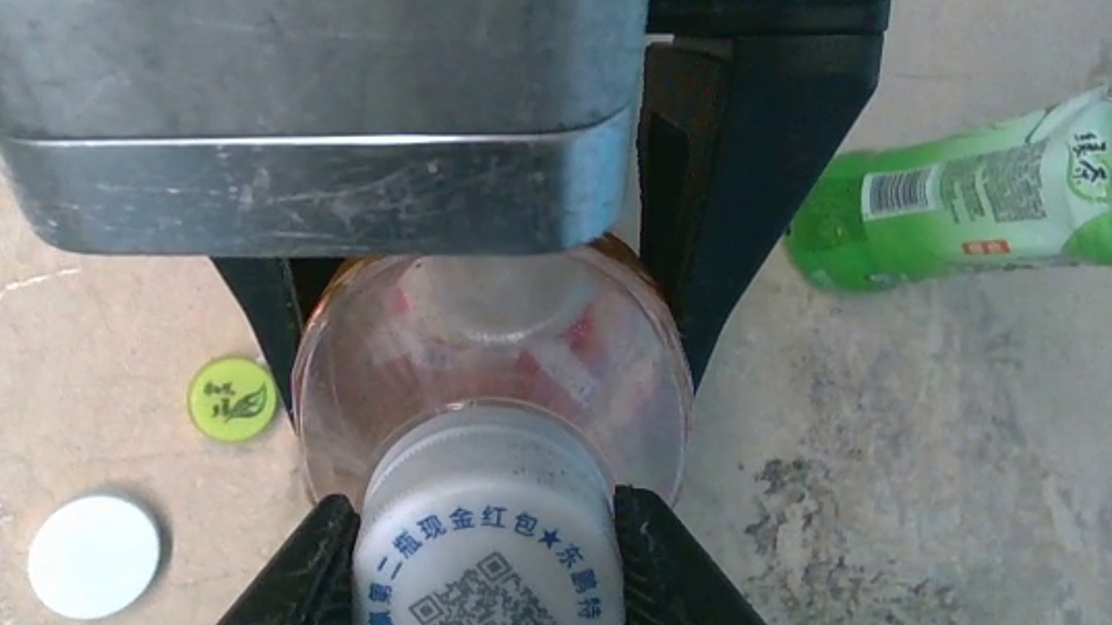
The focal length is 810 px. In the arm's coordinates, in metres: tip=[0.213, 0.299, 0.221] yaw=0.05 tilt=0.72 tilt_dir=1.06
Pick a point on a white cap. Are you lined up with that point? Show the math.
White cap: pixel (485, 609)
Going straight down, the gripper lands at: (491, 534)
Error right in the image ~ -0.006 m
Error up in the image ~ -0.005 m
Image right, in the arm's axes = (cos(yaw), sin(yaw)) = (cos(0.05), sin(0.05)) = (0.999, 0.050)
Image up, in the arm's axes = (-sin(yaw), cos(yaw)) = (-0.050, 0.999)
Move = error right * image right + error up * image up = -0.006 * (0.999, 0.050) + (-0.005) * (-0.050, 0.999) = (-0.006, -0.005) m
New position = tip + move = (0.213, 0.299) + (-0.006, -0.005) = (0.207, 0.294) m
Distance to move = sqrt((-0.006)**2 + (-0.005)**2) = 0.008 m
Lined up (within 0.02 m)? 0.008 < 0.02, so yes
